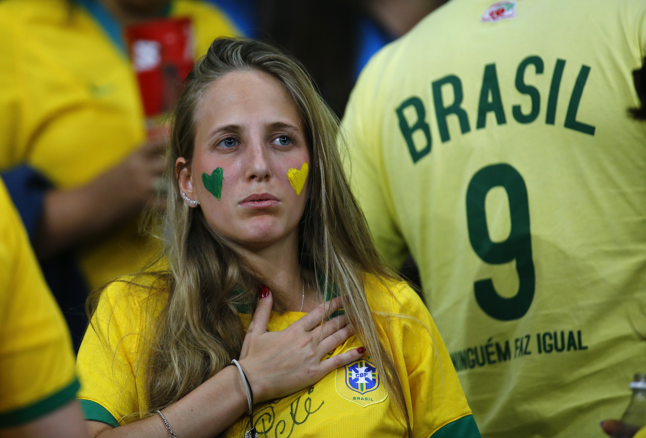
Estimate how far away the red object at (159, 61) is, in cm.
617.1
